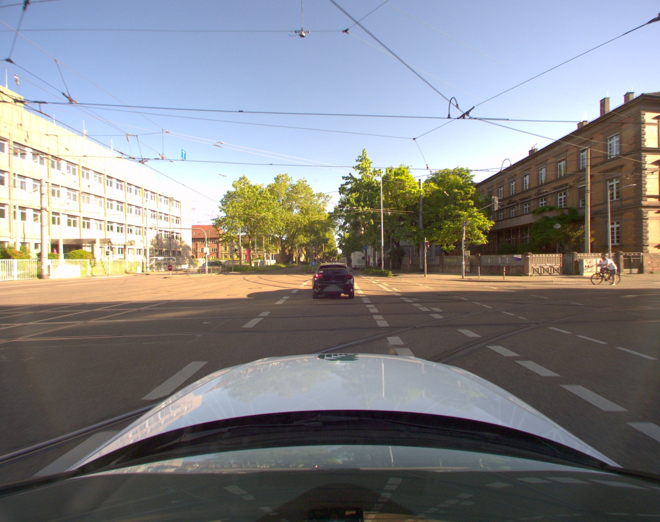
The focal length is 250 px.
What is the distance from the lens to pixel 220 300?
32.9 feet

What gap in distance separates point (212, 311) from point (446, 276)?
60.0 feet

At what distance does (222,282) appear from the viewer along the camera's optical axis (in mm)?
18550

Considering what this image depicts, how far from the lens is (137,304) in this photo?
31.5 ft

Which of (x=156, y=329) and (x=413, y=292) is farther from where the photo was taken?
(x=413, y=292)

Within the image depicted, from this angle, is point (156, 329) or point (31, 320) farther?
point (31, 320)

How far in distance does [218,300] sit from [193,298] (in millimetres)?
1658

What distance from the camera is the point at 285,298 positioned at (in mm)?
10275

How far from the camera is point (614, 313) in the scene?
6.63 metres

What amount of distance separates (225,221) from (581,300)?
39909 millimetres

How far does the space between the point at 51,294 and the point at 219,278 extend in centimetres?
1169

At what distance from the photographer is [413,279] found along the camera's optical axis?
61.7 feet

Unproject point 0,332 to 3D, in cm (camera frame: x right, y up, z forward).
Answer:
(-832, -178, 615)

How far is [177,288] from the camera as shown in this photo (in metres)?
15.6

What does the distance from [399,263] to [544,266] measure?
49.2 feet

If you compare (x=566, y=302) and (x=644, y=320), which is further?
(x=566, y=302)

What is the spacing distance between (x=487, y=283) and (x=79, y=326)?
18.1m

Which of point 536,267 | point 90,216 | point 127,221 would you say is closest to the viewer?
point 536,267

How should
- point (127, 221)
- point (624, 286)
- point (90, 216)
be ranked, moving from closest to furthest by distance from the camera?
point (624, 286), point (90, 216), point (127, 221)

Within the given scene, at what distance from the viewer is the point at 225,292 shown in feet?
41.8

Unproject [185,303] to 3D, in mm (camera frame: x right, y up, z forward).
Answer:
(-5699, -1677, 9438)

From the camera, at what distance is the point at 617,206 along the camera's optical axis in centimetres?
2367

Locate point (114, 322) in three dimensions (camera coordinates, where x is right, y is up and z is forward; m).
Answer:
(-6.09, -1.71, 6.84)
